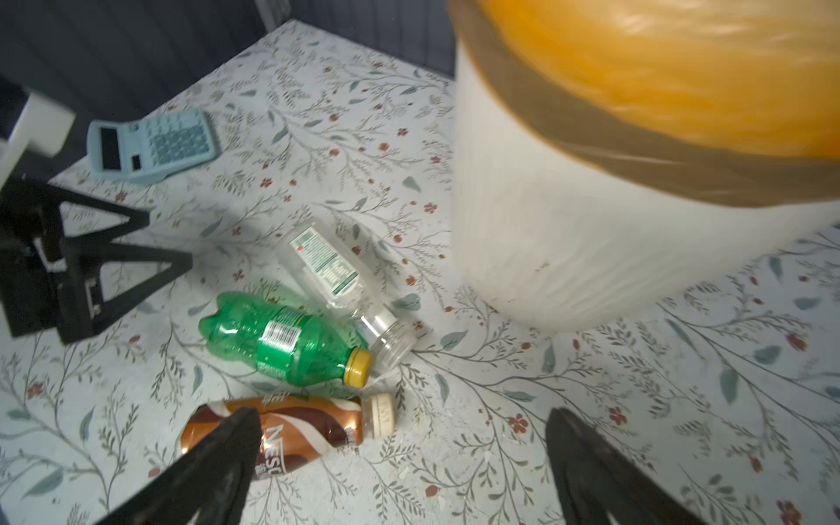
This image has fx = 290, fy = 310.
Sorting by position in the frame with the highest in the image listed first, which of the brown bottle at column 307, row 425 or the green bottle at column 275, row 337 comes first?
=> the green bottle
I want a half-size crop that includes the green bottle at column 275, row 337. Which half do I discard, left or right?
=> right
